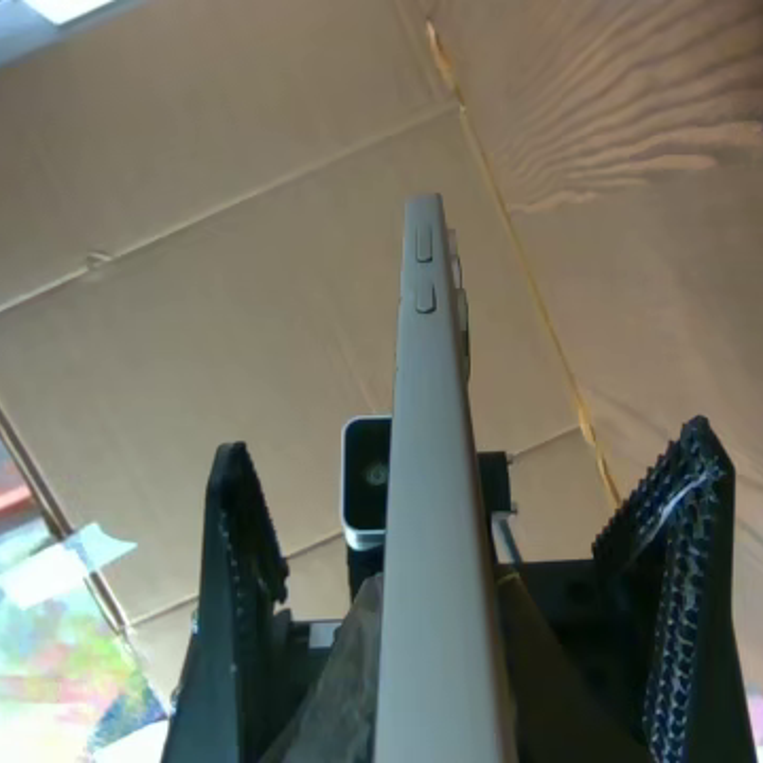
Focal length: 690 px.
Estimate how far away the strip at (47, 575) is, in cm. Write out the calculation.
Actual size ≈ 13.8 cm
Edge pixels: (9, 597), (112, 538)
Size in pixels = √((112 - 9)² + (597 - 538)²) = 119 px
Depth = focal length × actual size / size in pixels = 690 × 13.8 / 119 = 80.0 cm
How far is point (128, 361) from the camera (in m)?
0.731
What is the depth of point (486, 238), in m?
0.739
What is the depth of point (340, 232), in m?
0.724
